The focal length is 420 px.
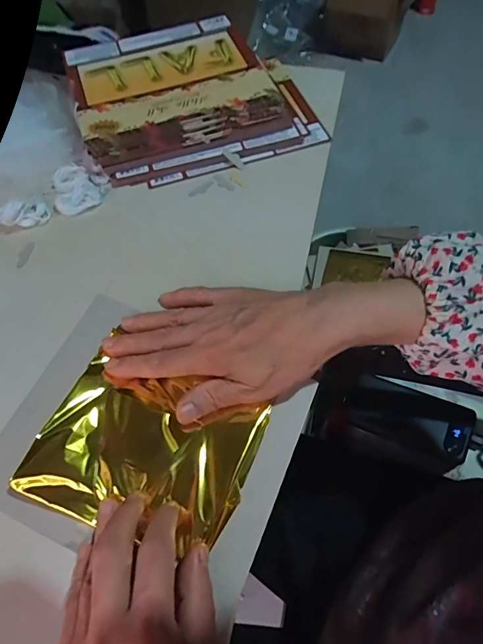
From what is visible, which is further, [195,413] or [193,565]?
[195,413]

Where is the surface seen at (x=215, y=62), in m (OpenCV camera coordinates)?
(-0.027, -0.270, 0.438)

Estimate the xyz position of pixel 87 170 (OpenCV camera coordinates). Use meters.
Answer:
(-0.150, -0.147, 0.410)

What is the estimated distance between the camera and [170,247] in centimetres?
38.7

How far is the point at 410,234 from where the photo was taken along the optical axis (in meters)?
0.98

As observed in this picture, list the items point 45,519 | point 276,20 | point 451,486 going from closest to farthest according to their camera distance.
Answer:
point 45,519 < point 451,486 < point 276,20

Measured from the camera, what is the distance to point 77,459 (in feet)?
0.91

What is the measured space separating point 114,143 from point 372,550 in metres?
0.45

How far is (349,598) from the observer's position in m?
0.36

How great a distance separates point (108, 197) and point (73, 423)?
0.22 meters

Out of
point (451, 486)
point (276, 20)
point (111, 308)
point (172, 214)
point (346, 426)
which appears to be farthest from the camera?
point (276, 20)

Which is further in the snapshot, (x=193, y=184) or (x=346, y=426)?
(x=346, y=426)

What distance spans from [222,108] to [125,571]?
0.38 metres

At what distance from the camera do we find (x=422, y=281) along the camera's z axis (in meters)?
0.29

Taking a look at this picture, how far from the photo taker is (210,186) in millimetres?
402

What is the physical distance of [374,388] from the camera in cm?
56.9

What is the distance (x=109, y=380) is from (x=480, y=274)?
10.45 inches

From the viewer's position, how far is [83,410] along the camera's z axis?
0.964ft

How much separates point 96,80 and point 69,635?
464mm

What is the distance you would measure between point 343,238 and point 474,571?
0.82m

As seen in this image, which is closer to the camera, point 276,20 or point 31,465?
point 31,465

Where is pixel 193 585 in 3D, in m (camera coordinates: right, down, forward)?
(-0.027, 0.147, 0.236)

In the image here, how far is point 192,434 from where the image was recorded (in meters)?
0.29
